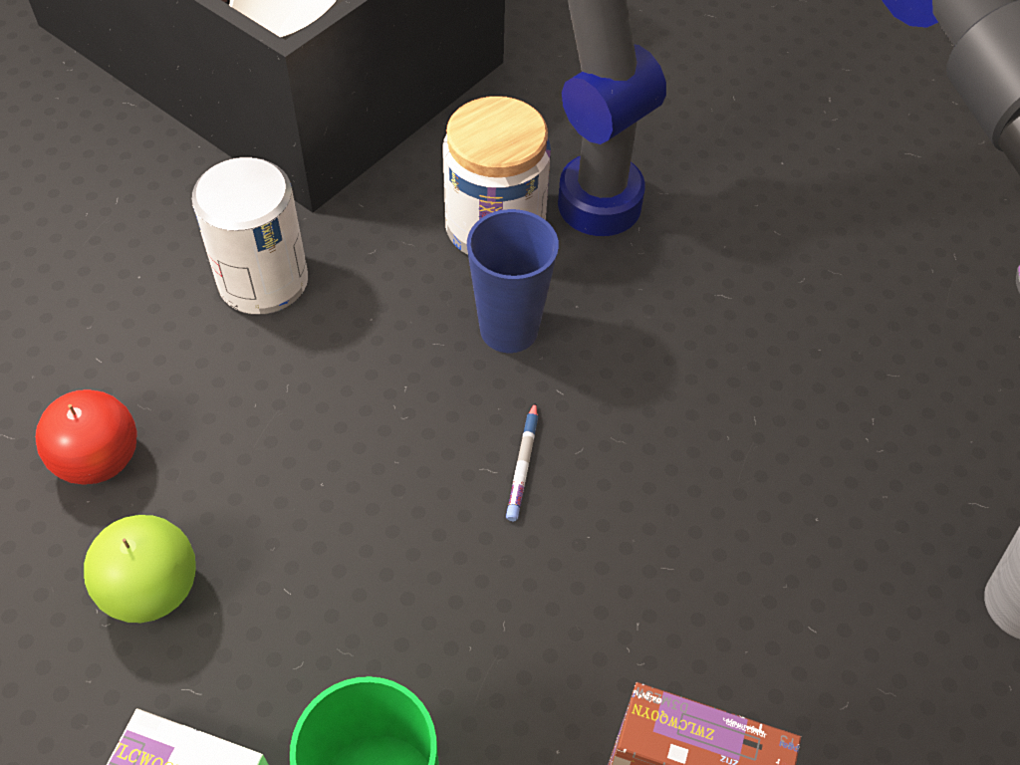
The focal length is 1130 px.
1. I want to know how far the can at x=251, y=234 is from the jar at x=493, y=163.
about 19.0 centimeters
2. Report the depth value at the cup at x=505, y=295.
about 82.9 centimeters
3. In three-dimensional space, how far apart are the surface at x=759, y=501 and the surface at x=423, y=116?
about 47.1 centimeters
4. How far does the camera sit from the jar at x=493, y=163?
about 86.1 centimeters
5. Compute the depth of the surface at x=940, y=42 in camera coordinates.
about 113.0 centimeters
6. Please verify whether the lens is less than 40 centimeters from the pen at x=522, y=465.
no
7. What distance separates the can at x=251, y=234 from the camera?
about 83.5 centimeters
